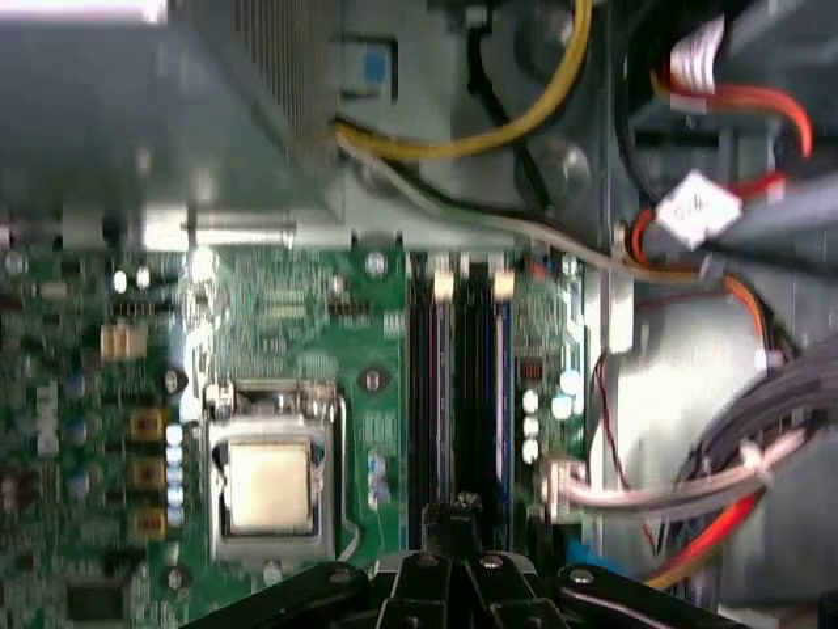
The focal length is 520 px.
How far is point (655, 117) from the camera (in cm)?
18.7
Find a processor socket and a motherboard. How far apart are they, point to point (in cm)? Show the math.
Processor socket: pixel (269, 472), depth ~ 19.0 cm
Motherboard: pixel (233, 418), depth ~ 19.1 cm
Offset across the image ~ 2.4 cm
Depth offset = 19.1 - 19.0 = 0.1 cm
Straight-line distance = sqrt(offset across the image**2 + depth offset**2) = sqrt(2.4**2 + 0.1**2) = 2.4 cm
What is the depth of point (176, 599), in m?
0.195
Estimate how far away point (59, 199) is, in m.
0.148
